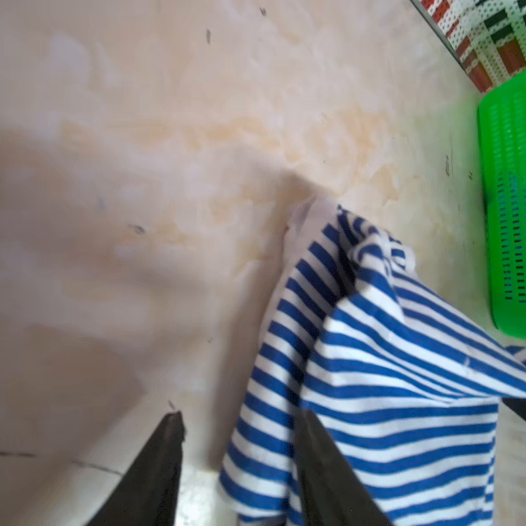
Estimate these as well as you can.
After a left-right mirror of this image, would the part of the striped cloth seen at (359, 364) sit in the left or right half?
Left.

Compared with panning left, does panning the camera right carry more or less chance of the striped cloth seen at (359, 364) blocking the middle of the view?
More.

